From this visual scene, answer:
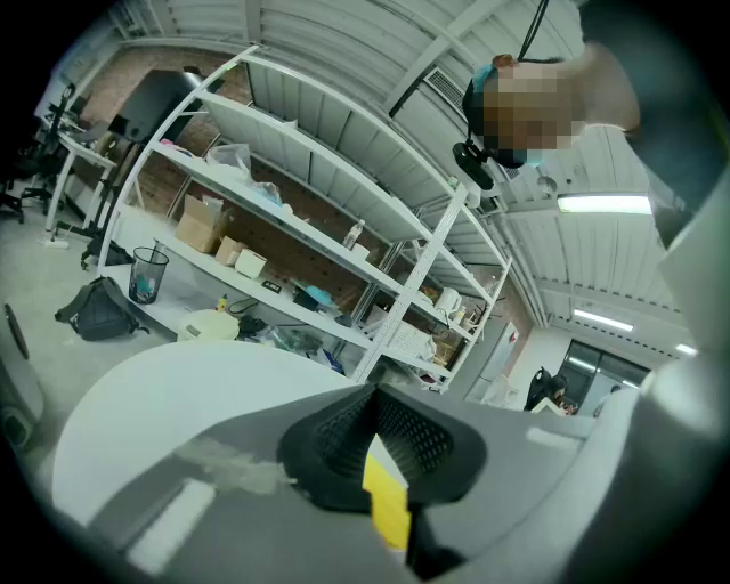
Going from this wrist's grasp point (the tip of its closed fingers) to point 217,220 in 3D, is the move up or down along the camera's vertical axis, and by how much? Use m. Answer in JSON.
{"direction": "up", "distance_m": 0.443}

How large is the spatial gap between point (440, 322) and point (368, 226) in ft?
3.571

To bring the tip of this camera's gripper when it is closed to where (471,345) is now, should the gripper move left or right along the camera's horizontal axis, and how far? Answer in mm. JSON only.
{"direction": "right", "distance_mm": 981}

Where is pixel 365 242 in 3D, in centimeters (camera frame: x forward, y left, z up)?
(157.3, 3.4, 49.3)

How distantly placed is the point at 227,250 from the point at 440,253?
1.345 meters

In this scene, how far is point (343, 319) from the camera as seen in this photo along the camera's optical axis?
3.653 feet

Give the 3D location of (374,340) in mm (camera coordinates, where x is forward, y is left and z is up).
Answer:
(1096, -36, -298)

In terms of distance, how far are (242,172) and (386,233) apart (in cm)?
115.8

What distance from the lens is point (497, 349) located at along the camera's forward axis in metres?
1.897

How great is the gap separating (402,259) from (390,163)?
88.8 cm

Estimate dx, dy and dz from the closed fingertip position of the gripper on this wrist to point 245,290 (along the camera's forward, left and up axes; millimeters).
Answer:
(661, 639, 77)

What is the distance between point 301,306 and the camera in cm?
96.2

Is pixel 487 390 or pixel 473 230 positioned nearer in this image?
pixel 473 230

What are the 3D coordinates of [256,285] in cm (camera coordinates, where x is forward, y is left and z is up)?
(82.8, 60.8, 4.9)

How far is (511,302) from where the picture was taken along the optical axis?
2.878 metres

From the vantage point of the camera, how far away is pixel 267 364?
283 mm

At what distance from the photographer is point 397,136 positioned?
86.2 centimetres

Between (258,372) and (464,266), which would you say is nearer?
(258,372)

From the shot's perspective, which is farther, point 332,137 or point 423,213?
point 423,213

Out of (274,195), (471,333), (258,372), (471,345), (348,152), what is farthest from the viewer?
(471,333)

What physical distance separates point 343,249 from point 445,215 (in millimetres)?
775

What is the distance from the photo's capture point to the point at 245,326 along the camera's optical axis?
104.2cm

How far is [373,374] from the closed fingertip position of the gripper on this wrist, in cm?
144.0

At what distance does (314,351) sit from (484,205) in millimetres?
2548

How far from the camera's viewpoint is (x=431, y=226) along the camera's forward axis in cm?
169.9

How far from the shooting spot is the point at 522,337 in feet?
11.482

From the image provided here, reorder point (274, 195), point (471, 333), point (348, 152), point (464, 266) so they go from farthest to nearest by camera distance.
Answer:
1. point (464, 266)
2. point (471, 333)
3. point (348, 152)
4. point (274, 195)
